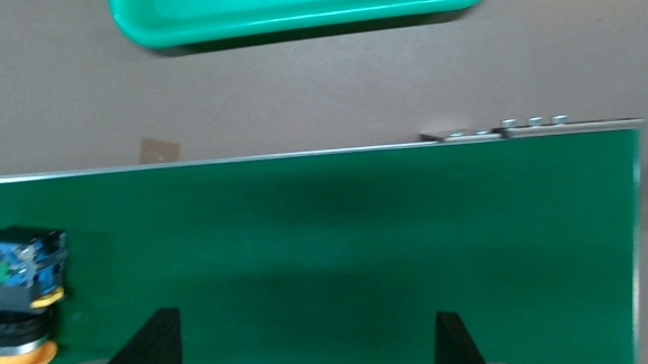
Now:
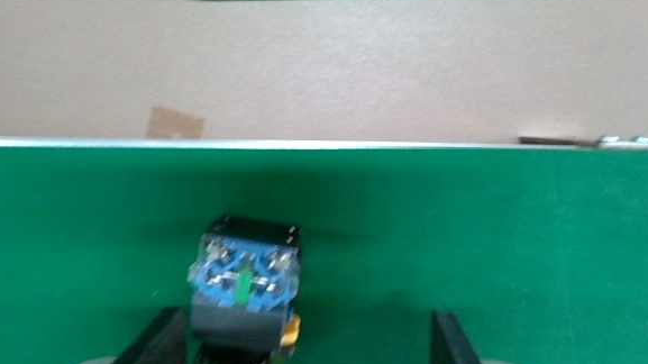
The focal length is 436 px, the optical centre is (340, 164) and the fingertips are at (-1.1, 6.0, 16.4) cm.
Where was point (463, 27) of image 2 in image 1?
[364, 55]
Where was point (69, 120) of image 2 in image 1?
[83, 155]
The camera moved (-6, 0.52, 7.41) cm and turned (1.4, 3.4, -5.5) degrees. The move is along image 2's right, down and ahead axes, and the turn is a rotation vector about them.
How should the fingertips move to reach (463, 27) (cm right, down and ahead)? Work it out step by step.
In image 1: (364, 55)
Lens distortion: small
Corrected for the turn = (364, 55) rotated by (-1.4, -3.4, 5.5) degrees = (348, 68)
Parallax in x = 348 - 463 = -115 px
Pixels from centre = 348 - 340 = 8 px
Depth = (focal length × move right - pixels from centre × move ahead) / parallax = (436 × (-6) - 8 × 7.41) / (-115) = (-2616 - 59.28) / (-115) = -2675.28 / (-115) = 23.3 cm
Right of the camera = (x - centre x) × depth / focal length = (463 - 340) × 23.3 / 436 = 6.6 cm
Down from the camera = (y - centre y) × depth / focal length = (27 - 164) × 23.3 / 436 = -7.3 cm
Offset = (right, down, depth) - fingertips = (6.6, -7.3, 23.3) - (-1.1, 6.0, 16.4) = (7.7, -13.3, 6.9) cm
Between the fingers? no
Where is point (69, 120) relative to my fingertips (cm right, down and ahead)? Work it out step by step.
In image 1: (83, 155)
Lens distortion: small
Corrected for the turn = (83, 155) rotated by (-1.4, -3.4, 5.5) degrees = (49, 139)
Parallax in x = 49 - 69 = -20 px
Pixels from centre = 49 - 340 = -291 px
Depth = (focal length × move right - pixels from centre × move ahead) / parallax = (436 × (-6) - (-291) × 7.41) / (-20) = (-2616 - (-2156.31)) / (-20) = -459.69 / (-20) = 23.0 cm
Right of the camera ≈ -14.5 cm
Down from the camera ≈ -2.3 cm
Offset = (right, down, depth) - fingertips = (-14.5, -2.3, 23.0) - (-1.1, 6.0, 16.4) = (-13.4, -8.3, 6.6) cm
Between the fingers? no
